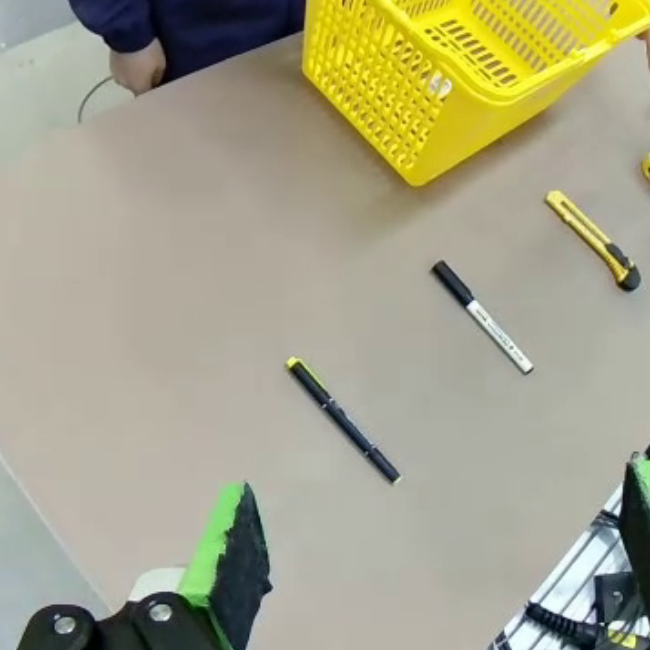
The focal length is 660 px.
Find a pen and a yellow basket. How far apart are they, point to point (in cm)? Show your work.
Pen: pixel (301, 372), depth ≈ 53.5 cm
Yellow basket: pixel (463, 8), depth ≈ 82.3 cm
Gap across the image ≈ 47.0 cm
Depth gap = 82.3 − 53.5 = 28.8 cm
Distance = √(gap across the image² + depth gap²) = √(47.0² + 28.8²) = 55.1 cm
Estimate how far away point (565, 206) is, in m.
0.730
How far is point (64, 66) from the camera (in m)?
1.670
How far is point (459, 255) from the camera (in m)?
0.655
